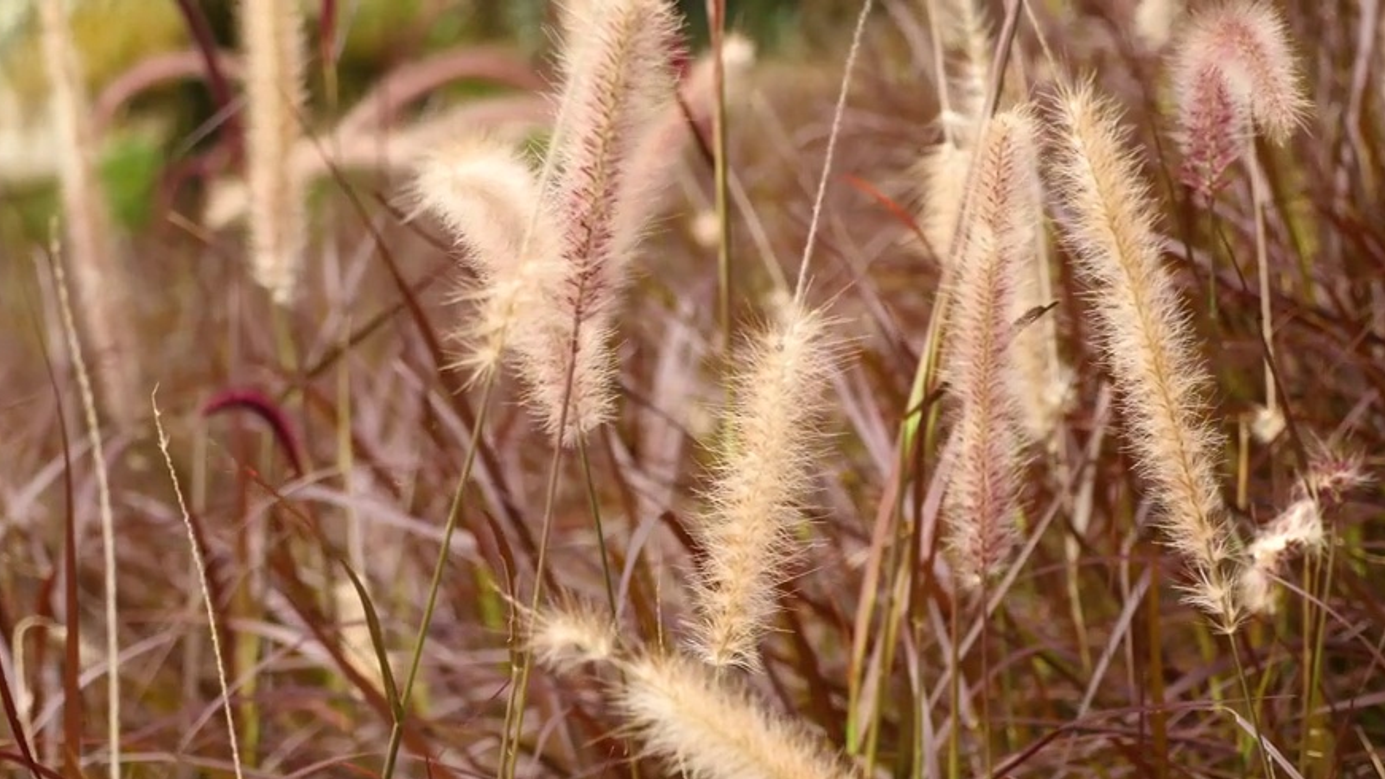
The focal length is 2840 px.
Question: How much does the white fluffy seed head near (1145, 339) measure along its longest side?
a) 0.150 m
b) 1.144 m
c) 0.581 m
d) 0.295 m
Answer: a

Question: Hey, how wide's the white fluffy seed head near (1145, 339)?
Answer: 0.024 m

